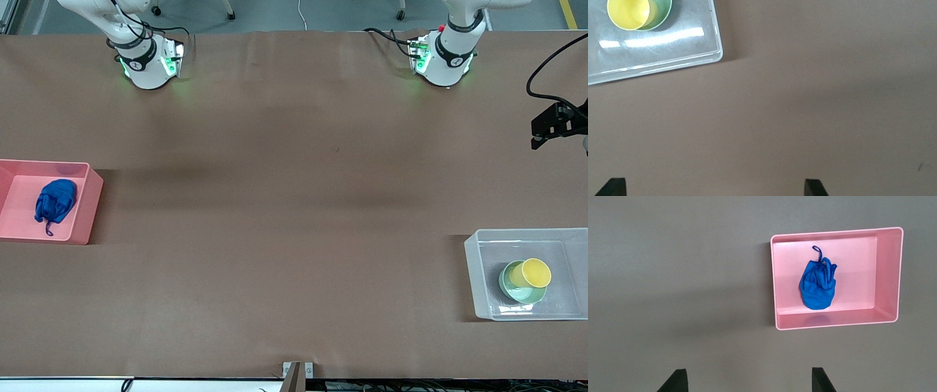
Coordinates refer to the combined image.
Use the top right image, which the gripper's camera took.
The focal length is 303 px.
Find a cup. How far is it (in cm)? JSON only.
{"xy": [630, 7], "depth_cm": 53.9}
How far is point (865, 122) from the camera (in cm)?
62.0
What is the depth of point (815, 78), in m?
0.61
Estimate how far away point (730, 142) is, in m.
0.64
